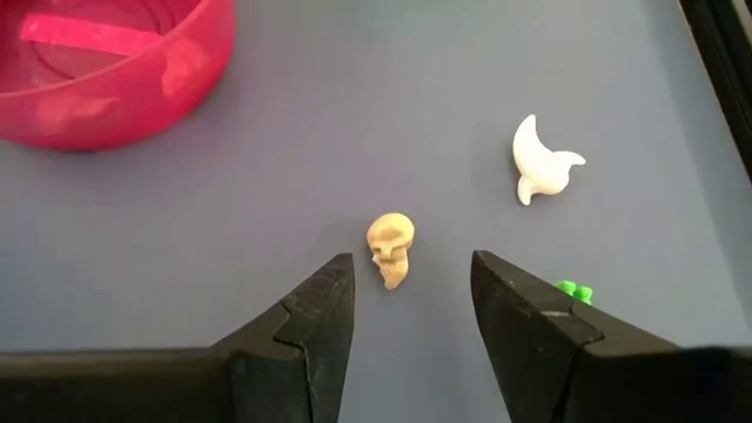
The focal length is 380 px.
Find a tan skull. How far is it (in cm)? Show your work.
Pixel: (390, 249)
Opposite edges: (390, 213), (390, 289)
Size in pixels = 289 - 213 = 76 px
True size ≈ 2.5 cm
Distance from the camera = focal length * true size / size in pixels = 380 * 2.5 / 76 = 12.5 cm
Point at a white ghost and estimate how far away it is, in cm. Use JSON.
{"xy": [541, 159], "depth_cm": 14.4}
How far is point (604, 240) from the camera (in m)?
0.148
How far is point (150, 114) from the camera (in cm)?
12.2
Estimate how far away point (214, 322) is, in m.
0.120
